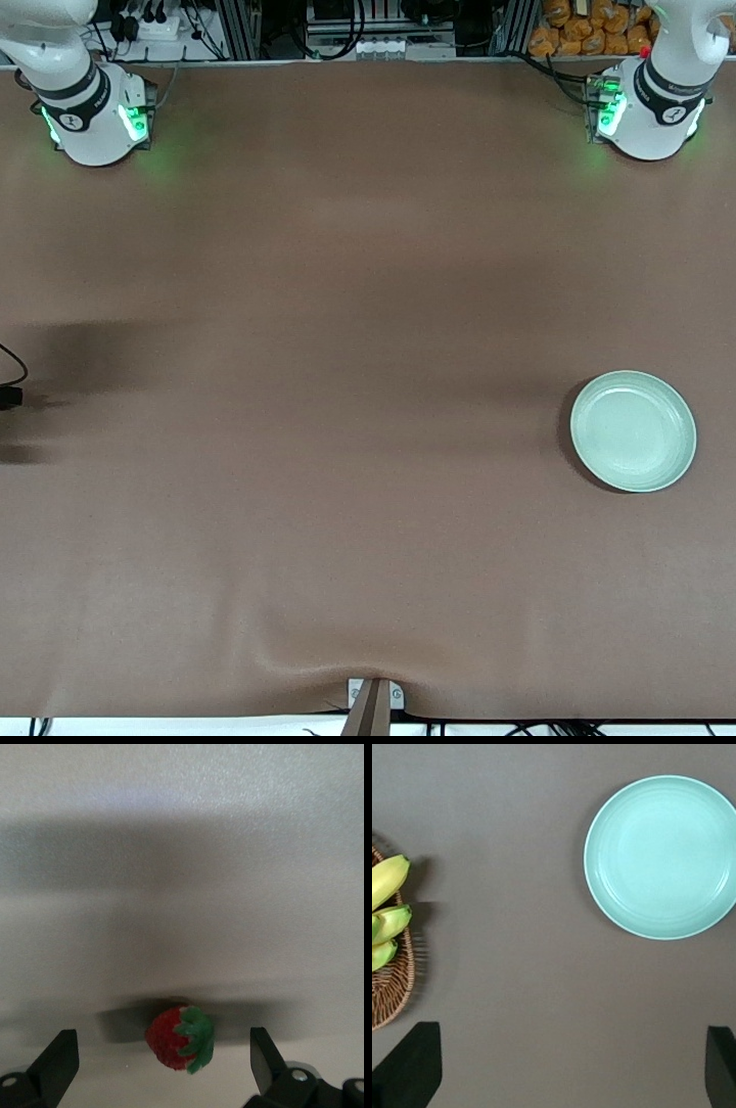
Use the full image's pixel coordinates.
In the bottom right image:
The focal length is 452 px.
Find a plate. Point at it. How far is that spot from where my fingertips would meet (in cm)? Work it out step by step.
Where the fingertips would meet: at (574, 1052), depth ≈ 16.4 cm
Plate: at (665, 857), depth ≈ 56.1 cm
Forward = object depth - fingertip depth = 56.1 - 16.4 = 39.7 cm
Right of the fingertips ≈ 8.9 cm
Down from the fingertips ≈ -9.2 cm
Straight-line distance = √(forward² + right² + down²) = √(39.7² + 8.9² + (-9.2)²) = 41.7 cm
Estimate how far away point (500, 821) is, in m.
0.563
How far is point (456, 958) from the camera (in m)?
0.597
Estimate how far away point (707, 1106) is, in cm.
62.4
